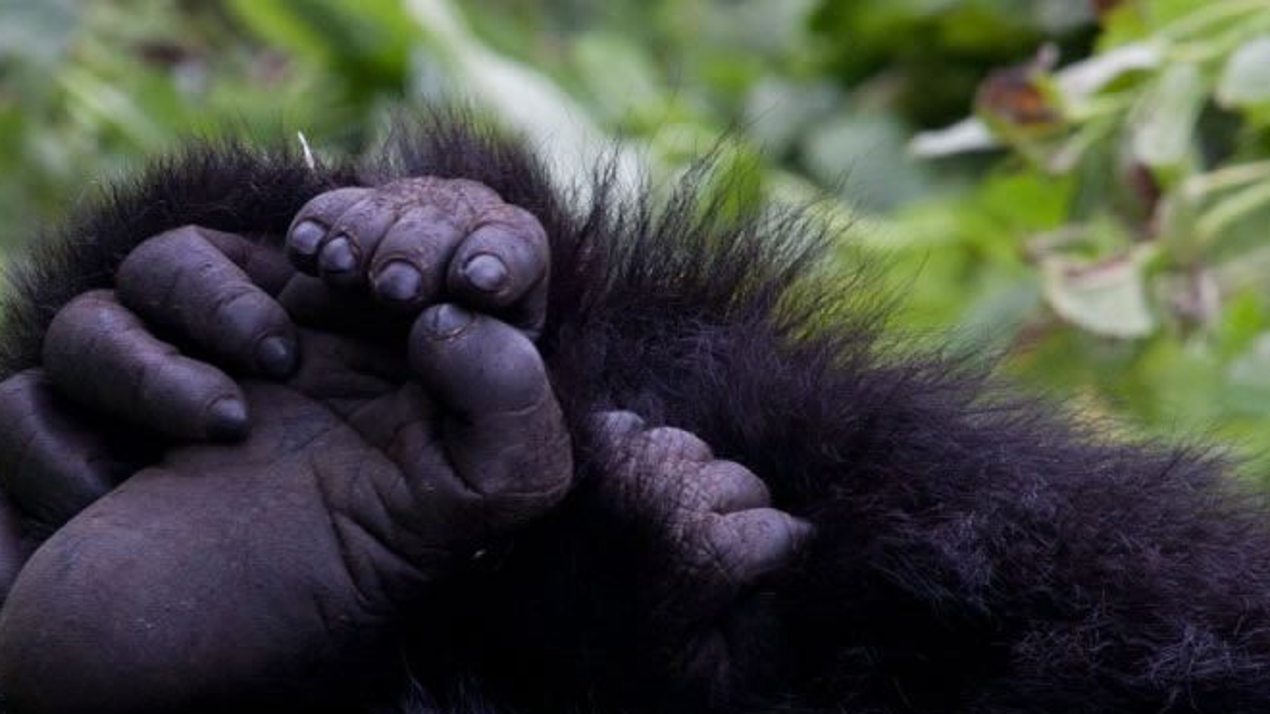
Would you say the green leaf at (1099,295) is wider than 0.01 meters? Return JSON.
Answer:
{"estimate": true}
